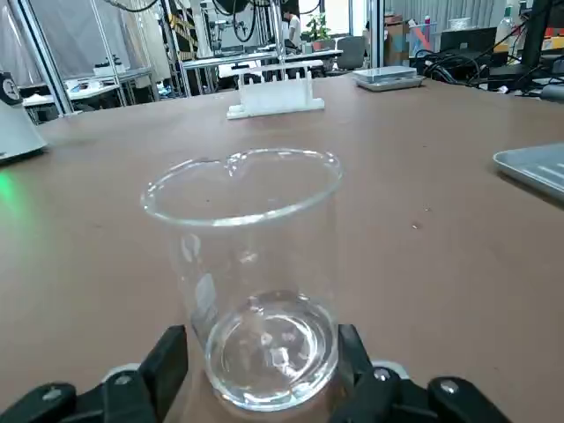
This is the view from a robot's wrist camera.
How much farther forward along the approach axis is the tray located at [538, 166] than the fingertips, in millimetres? No need to be exact. Number only.
=> 192
sideways move needed to align with the tray located at [538, 166], in millimetres? No need to be exact. Number only. Count left as positive.
=> -261
Does the hand have to go higher or lower in its camera image to point at the tray located at [538, 166]?
=> up
